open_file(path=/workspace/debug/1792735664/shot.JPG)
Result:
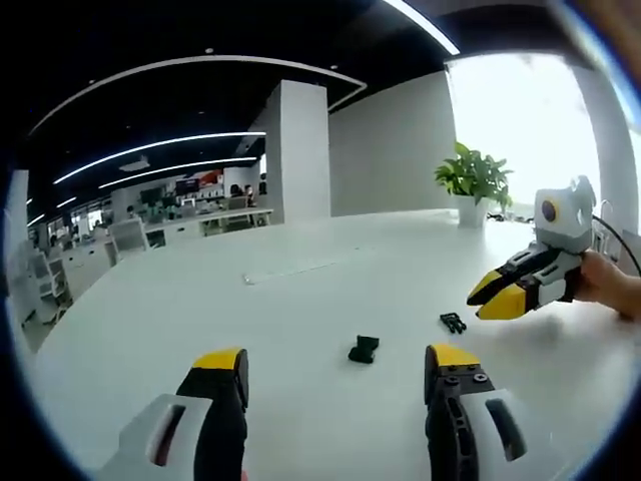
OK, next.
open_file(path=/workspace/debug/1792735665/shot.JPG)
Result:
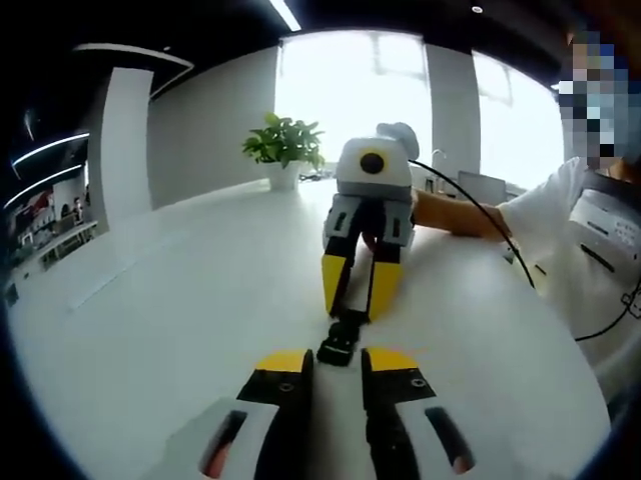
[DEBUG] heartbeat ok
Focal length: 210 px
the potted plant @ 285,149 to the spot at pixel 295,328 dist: 32 inches
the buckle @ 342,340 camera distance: 5 inches
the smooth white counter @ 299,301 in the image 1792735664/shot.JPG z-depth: 10 inches
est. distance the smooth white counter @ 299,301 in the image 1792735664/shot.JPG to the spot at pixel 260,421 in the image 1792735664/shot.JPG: 7 inches
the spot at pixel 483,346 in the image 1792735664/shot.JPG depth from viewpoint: 6 inches
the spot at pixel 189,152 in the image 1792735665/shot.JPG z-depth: 87 inches
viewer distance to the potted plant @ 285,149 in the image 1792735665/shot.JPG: 31 inches
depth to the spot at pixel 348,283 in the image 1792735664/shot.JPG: 12 inches
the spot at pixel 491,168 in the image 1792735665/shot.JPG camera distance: 67 inches
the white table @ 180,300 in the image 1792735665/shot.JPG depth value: 7 inches
